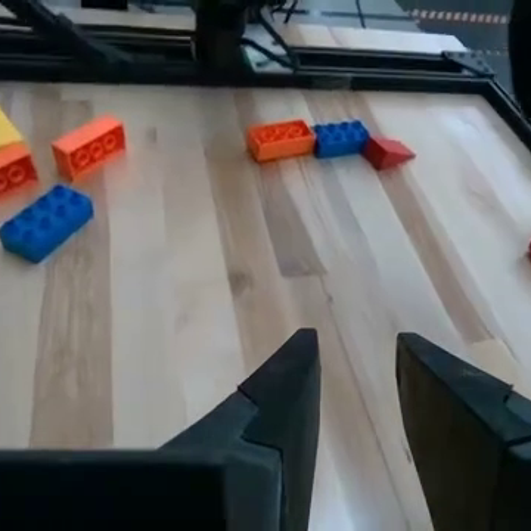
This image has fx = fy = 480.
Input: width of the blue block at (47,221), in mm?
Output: Somewhere near 37 millimetres.
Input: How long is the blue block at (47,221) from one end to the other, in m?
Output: I'd guess 0.069 metres.
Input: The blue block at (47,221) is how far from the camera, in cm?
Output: Maybe 36.0 centimetres.
